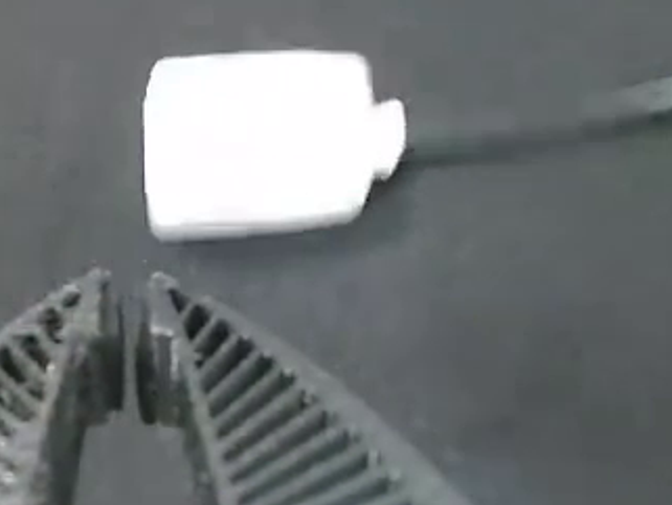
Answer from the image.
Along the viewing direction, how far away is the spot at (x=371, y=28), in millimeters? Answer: 233 millimeters
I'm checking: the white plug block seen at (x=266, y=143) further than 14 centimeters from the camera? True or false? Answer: True
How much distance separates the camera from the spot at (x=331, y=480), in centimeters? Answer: 9.7 centimeters
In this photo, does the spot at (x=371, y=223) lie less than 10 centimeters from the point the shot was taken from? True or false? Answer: False
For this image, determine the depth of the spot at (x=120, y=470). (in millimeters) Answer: 194 millimeters
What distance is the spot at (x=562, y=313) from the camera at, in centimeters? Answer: 20.1 centimeters
